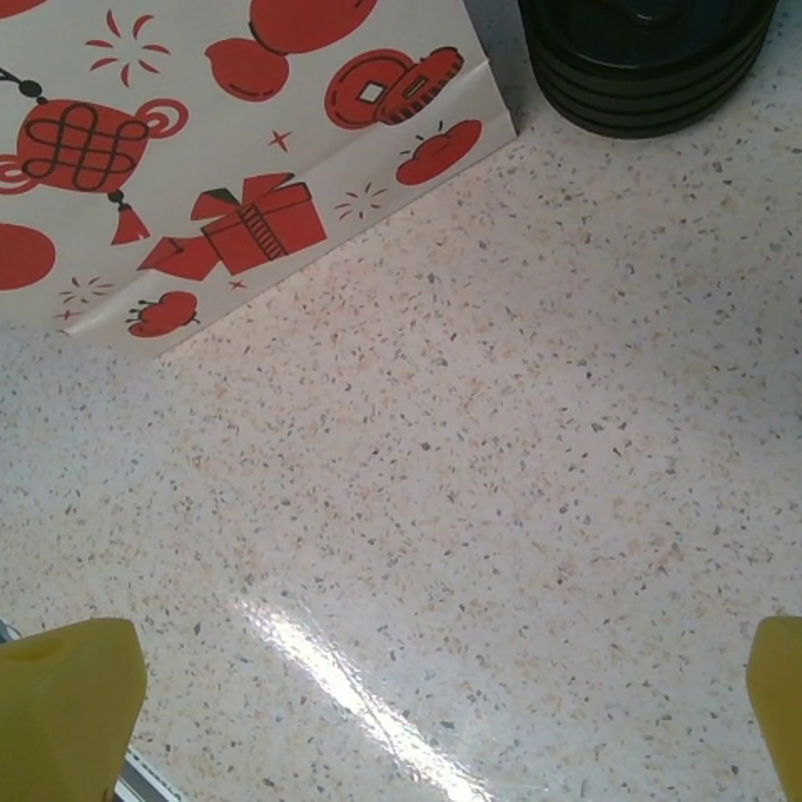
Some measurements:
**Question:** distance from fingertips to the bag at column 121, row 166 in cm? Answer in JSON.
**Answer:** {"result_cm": 19.8}

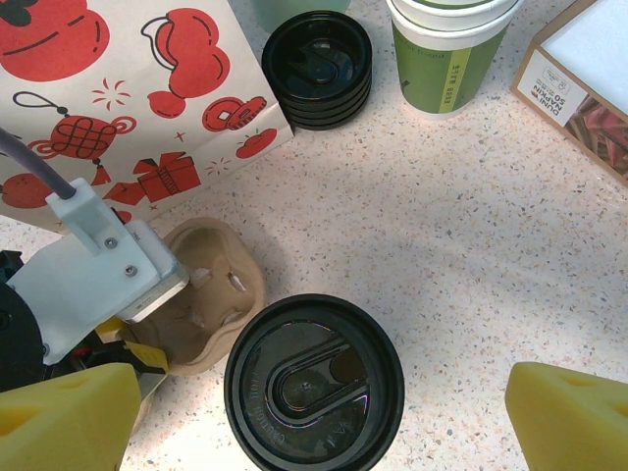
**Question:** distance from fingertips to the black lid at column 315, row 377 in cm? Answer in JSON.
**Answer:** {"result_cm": 8.8}

